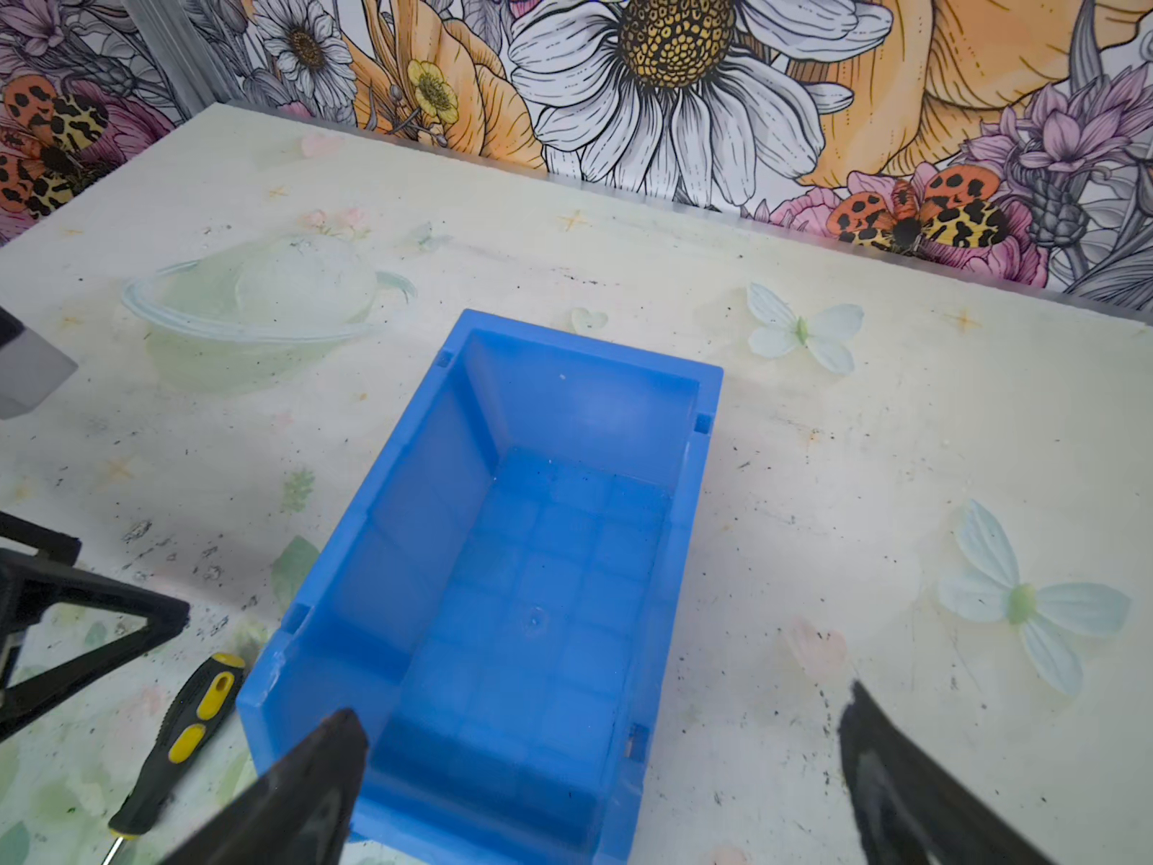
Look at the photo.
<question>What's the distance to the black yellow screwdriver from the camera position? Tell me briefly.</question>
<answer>The camera is separated from the black yellow screwdriver by 10.5 inches.</answer>
